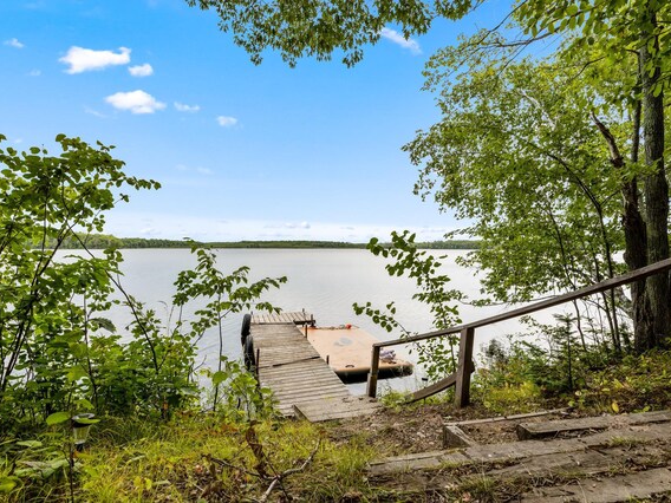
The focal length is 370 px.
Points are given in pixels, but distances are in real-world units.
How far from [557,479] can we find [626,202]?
5026 millimetres

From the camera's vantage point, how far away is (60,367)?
2.93 metres

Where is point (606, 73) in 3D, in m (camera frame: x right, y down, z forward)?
(3.22, -2.11, 4.30)

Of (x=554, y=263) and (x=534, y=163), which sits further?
(x=554, y=263)

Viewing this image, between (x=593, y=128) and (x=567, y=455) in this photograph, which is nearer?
(x=567, y=455)

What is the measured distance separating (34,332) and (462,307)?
98.7 feet

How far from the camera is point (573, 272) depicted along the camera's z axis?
700 centimetres

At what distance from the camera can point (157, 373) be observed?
333cm

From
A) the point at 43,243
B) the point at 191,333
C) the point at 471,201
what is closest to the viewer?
the point at 43,243

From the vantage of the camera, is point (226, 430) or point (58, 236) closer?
point (226, 430)

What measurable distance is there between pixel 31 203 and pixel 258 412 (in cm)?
286

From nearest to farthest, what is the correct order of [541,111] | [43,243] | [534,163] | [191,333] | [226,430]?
1. [226,430]
2. [43,243]
3. [191,333]
4. [534,163]
5. [541,111]

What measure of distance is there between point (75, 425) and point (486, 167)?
598 cm

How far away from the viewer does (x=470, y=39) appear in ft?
22.0

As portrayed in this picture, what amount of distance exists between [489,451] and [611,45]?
152 inches

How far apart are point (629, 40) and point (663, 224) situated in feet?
9.19

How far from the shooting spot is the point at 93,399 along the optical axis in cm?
304

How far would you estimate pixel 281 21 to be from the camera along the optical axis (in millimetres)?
4317

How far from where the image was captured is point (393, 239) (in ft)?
13.5

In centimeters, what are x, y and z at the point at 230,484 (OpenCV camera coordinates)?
(-46, 104, 162)

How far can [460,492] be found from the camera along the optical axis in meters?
1.54

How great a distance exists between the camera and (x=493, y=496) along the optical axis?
1.51 metres

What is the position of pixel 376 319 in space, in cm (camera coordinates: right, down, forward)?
(52, 87, 464)
